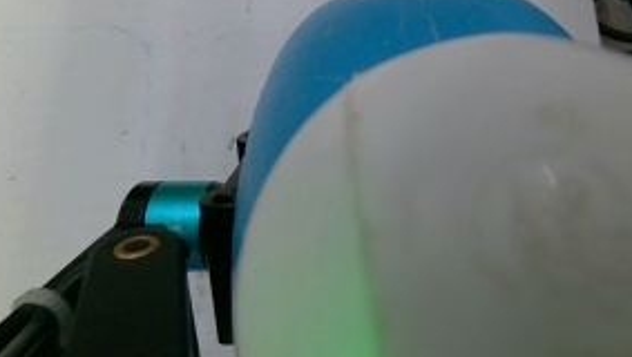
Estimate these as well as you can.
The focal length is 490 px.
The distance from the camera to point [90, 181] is 0.318 meters.
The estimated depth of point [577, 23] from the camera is 0.309 meters.
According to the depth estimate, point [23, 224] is 0.317 meters from the camera.
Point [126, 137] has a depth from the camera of 0.321 meters.
